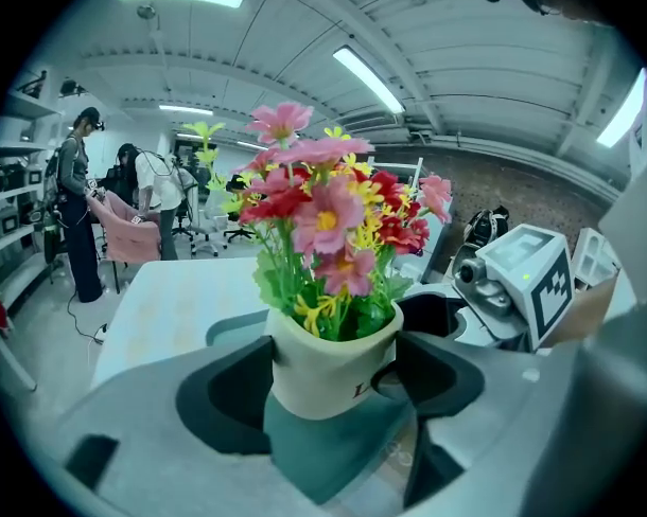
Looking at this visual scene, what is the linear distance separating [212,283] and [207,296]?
0.047m

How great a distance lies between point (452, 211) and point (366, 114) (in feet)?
8.030

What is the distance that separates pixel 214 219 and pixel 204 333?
2.157m

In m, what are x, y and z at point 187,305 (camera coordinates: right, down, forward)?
(-0.243, 0.083, 0.233)

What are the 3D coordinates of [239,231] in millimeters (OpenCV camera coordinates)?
(-1558, -497, 2770)

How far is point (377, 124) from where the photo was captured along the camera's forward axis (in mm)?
2419

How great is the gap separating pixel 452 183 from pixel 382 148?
5.987 feet

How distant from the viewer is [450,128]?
1.915m

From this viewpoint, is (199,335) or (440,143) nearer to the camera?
(199,335)

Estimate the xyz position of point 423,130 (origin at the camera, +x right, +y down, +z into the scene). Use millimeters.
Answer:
(1707, -2237, 2038)

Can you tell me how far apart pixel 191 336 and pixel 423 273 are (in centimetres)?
267.1

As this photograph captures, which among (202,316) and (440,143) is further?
(440,143)

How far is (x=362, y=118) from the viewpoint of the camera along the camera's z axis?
2513 millimetres

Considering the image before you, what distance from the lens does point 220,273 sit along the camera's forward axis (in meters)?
0.353

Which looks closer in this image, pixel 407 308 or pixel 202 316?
pixel 407 308

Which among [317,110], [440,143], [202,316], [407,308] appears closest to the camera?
[407,308]

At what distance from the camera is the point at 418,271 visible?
2098 millimetres

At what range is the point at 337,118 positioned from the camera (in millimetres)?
2749

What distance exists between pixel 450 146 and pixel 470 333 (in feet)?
10.929

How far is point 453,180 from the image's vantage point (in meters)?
2.149

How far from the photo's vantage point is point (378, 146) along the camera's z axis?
323.4 centimetres

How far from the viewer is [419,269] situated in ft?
7.150

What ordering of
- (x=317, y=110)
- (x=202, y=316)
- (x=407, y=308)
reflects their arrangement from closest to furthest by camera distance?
(x=407, y=308) → (x=202, y=316) → (x=317, y=110)
